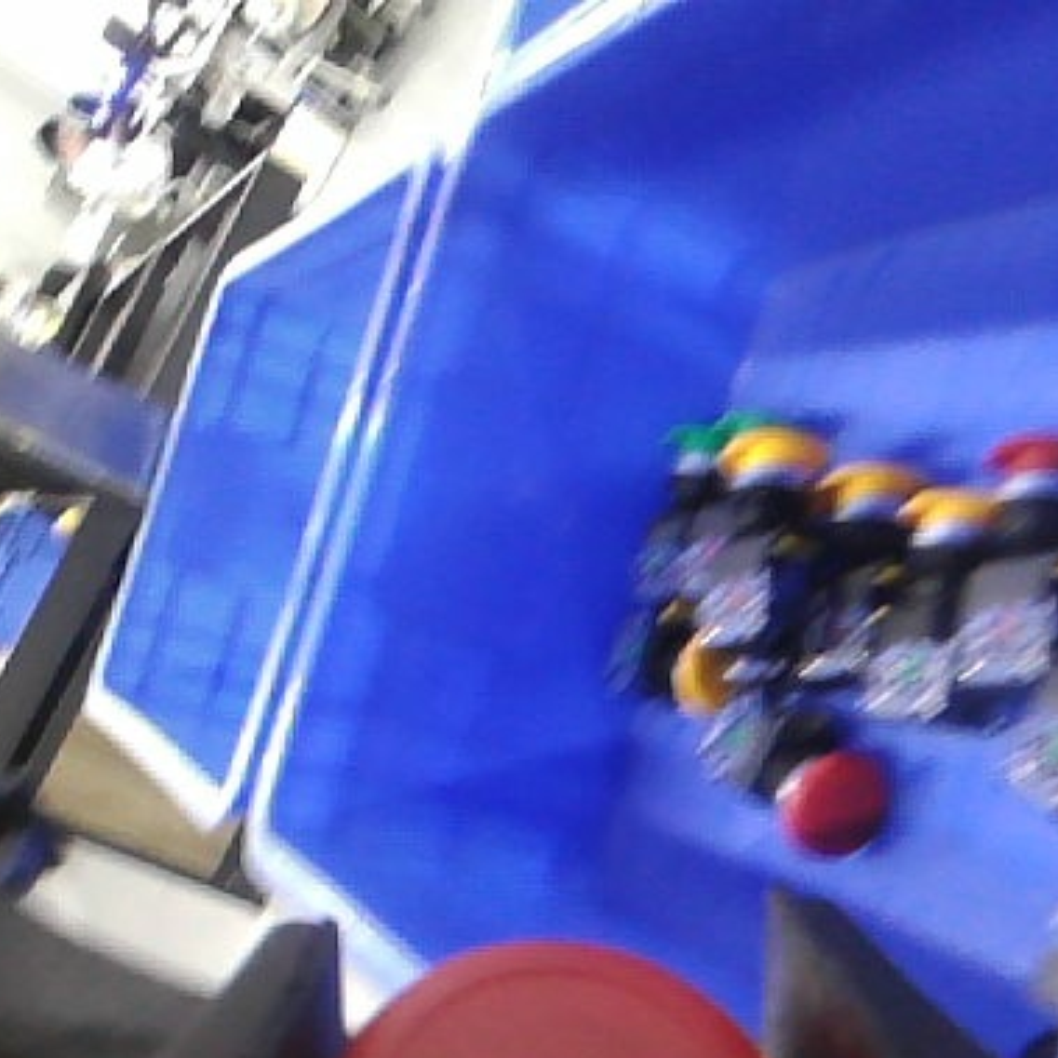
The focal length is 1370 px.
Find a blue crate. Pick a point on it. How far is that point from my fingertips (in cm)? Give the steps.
Where the fingertips would meet: at (562, 1015), depth ~ 11.7 cm
Blue crate: at (261, 445), depth ~ 100.2 cm
Forward = object depth - fingertip depth = 100.2 - 11.7 = 88.5 cm
Right of the fingertips ~ -19.7 cm
Down from the fingertips ~ -17.3 cm
Straight-line distance = sqrt(forward**2 + right**2 + down**2) = sqrt(88.5**2 + (-19.7)**2 + (-17.3)**2) = 92.3 cm
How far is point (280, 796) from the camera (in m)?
0.557
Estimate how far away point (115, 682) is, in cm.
97.1
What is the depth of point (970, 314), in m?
0.510
